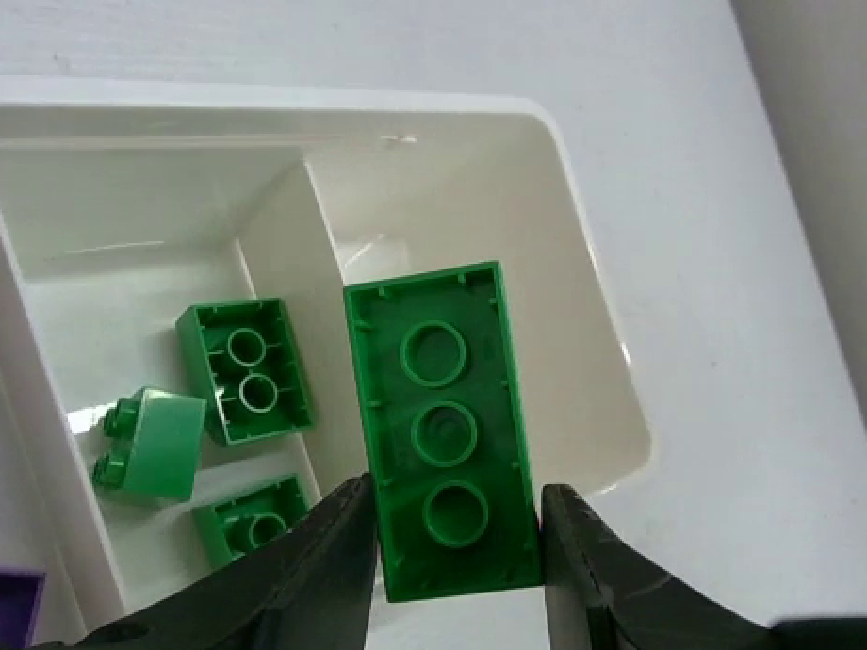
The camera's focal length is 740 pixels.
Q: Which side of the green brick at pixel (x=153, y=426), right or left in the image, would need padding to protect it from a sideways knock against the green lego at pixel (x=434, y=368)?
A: right
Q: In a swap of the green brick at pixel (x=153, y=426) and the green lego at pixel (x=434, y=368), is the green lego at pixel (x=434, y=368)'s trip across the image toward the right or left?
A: left
